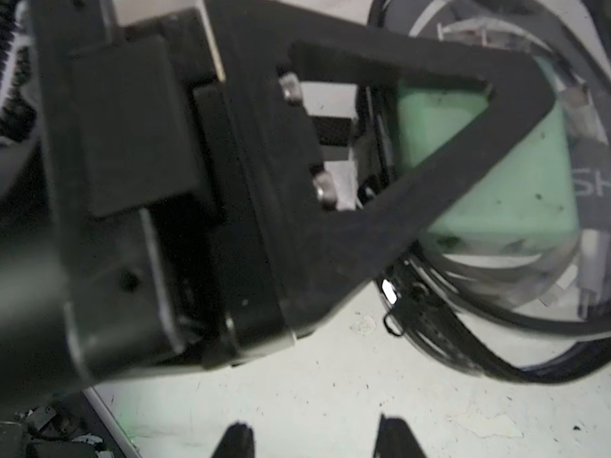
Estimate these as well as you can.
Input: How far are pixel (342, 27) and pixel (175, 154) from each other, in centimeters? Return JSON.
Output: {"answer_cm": 5.2}
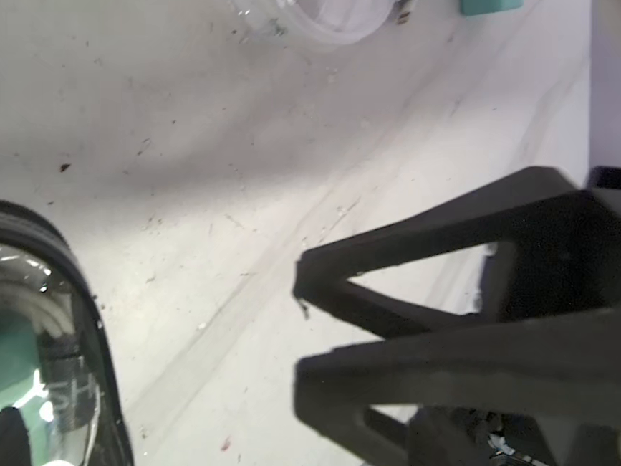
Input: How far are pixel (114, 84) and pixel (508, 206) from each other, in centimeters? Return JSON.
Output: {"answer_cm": 12.9}
